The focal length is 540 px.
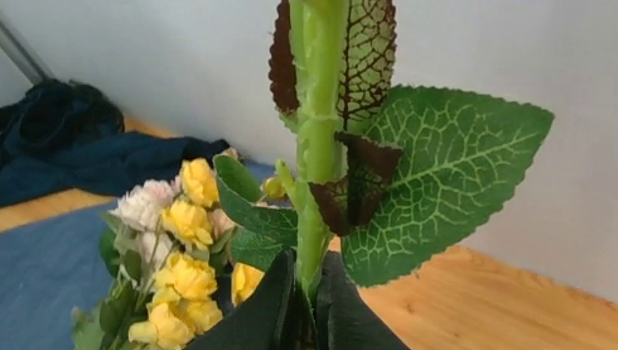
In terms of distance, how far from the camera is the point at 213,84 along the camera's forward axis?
625mm

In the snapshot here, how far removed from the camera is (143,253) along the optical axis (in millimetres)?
602

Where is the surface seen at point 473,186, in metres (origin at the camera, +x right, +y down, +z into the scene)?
(0.030, 0.002, 0.097)

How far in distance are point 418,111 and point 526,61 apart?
284mm

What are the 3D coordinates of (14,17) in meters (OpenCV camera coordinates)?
(-0.433, -0.232, 0.825)

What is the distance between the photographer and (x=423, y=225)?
0.337 ft

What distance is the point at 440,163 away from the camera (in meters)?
0.100

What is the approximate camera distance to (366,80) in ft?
0.330

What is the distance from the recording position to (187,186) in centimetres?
59.9

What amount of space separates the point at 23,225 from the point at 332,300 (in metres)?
0.805

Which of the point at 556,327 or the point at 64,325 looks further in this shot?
the point at 64,325

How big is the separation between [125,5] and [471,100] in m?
0.581

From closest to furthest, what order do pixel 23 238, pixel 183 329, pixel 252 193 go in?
1. pixel 252 193
2. pixel 183 329
3. pixel 23 238

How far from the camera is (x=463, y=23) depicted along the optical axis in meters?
0.359

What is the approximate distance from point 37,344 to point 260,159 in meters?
0.348

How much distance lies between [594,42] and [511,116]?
0.869ft

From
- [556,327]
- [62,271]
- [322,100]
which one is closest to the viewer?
[322,100]

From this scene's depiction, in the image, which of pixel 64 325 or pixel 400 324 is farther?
pixel 64 325

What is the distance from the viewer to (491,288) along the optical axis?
1.772 ft

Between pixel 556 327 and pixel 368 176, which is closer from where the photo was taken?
pixel 368 176

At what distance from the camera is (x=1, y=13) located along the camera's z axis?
844 mm

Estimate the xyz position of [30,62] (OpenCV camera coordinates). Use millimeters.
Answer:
(-453, -183, 912)
